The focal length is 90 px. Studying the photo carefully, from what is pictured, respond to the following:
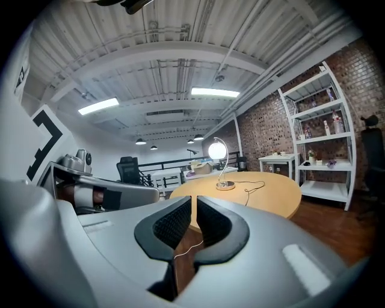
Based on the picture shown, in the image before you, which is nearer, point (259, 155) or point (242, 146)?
point (259, 155)

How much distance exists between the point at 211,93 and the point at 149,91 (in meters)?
1.716

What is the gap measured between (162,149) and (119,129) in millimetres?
2628

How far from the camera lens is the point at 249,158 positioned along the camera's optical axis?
2.935 meters

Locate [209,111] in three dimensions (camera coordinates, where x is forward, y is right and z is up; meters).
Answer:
(3.820, 0.689, 1.777)

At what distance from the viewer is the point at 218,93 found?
6.043ft

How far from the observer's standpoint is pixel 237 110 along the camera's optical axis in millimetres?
3186

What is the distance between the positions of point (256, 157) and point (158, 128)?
4.448 metres

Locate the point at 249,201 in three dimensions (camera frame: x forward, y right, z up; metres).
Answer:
(0.410, 0.302, -0.271)

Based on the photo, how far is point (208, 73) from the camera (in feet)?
5.902

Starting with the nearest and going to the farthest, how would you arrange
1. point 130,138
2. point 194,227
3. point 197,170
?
point 194,227 < point 197,170 < point 130,138

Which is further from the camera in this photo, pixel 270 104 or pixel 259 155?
pixel 259 155

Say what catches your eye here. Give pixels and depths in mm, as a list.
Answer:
- lamp [216,149]: 616 mm

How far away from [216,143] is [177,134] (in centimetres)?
474.7

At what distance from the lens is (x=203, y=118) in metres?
4.408

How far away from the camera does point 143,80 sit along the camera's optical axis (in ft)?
5.527

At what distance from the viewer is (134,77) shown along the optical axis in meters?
1.531

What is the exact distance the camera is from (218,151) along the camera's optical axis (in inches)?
24.06
